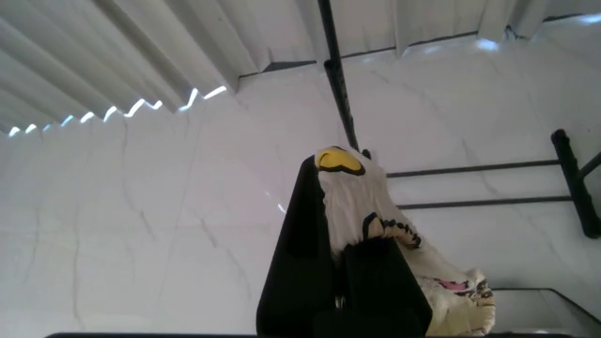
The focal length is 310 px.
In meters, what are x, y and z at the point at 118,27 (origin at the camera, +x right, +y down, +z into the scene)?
(-0.826, -0.651, 1.374)

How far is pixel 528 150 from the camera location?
116.6 centimetres

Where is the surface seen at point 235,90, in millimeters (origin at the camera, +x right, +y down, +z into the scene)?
(-368, -457, 1748)

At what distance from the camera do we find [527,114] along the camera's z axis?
1.229 m

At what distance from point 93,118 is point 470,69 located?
7.398 ft

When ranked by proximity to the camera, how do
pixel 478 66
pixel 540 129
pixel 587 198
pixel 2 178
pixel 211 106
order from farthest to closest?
1. pixel 2 178
2. pixel 211 106
3. pixel 478 66
4. pixel 540 129
5. pixel 587 198

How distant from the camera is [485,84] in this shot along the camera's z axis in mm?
1342

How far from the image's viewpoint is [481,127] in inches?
49.63

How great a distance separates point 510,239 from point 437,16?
3.342ft

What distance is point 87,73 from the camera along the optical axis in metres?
1.673

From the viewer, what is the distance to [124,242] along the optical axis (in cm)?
150.4

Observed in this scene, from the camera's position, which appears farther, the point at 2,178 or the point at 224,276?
the point at 2,178

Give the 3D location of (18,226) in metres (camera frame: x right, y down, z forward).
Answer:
(-1.651, 0.333, 1.763)

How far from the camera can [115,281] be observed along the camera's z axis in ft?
4.635

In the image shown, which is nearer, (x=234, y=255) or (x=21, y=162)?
(x=234, y=255)

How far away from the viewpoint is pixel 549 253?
3.287 ft

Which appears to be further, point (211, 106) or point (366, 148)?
point (211, 106)

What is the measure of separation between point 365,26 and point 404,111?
17.94 inches

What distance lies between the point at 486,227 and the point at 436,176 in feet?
0.840

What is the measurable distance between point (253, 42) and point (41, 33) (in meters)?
1.006

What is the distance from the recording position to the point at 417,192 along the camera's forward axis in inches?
47.97

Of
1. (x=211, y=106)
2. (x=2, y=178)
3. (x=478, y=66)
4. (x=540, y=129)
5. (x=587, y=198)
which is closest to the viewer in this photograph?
(x=587, y=198)

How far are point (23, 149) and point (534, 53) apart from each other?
121.28 inches
